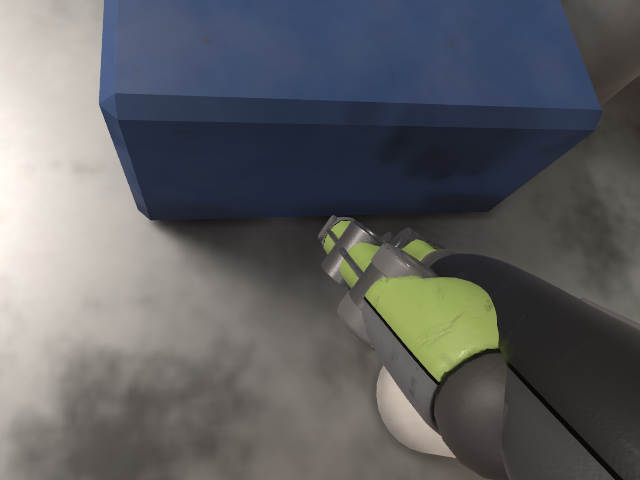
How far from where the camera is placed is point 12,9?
0.353 metres

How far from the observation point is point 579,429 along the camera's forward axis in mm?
62

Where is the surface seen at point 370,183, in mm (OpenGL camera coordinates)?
(32, 36, -295)

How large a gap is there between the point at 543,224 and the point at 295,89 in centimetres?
26.4

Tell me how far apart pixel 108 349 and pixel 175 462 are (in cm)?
7.8

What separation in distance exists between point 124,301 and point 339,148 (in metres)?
0.168

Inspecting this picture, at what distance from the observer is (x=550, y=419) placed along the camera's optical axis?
0.067m

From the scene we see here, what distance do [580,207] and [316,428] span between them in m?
0.291

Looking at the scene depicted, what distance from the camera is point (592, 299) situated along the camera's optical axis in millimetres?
369

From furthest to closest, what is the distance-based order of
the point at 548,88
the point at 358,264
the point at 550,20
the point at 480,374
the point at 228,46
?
the point at 550,20 → the point at 548,88 → the point at 228,46 → the point at 358,264 → the point at 480,374

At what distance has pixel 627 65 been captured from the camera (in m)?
0.344

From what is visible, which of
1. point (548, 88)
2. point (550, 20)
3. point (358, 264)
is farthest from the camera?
point (550, 20)

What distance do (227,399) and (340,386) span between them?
73mm

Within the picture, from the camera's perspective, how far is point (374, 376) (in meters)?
0.311

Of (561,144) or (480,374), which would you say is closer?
(480,374)

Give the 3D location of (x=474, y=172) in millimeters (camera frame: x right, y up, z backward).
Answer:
(99, 43, -298)

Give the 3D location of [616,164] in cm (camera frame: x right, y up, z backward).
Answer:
(27.3, 7.0, -42.7)

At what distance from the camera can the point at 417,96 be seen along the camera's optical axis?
235 millimetres

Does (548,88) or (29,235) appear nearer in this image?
(548,88)

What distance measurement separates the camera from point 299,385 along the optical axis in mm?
299

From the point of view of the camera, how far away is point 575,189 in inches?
15.98

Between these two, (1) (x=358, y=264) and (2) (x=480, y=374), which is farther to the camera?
(1) (x=358, y=264)

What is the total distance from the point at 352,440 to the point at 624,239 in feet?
0.956
